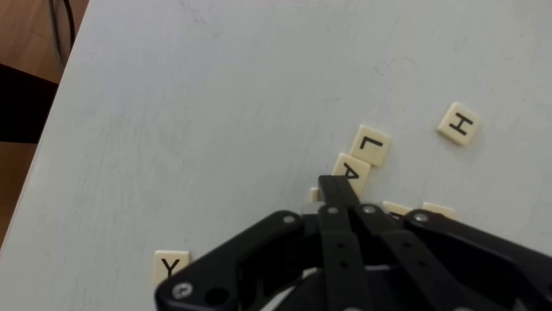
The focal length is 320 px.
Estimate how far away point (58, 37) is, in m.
0.724
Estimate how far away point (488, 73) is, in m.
0.183
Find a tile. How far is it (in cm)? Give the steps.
Position in the image: (460, 122)
Endpoints: (445, 115), (474, 134)
Apparent size = sqrt((474 - 445)^2 + (134 - 115)^2) = 35 px
Actual size ≈ 2.0 cm
Distance from the camera = focal length * actual size / apparent size = 320 * 2.0 / 35 = 18.3 cm
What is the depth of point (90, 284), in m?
0.176
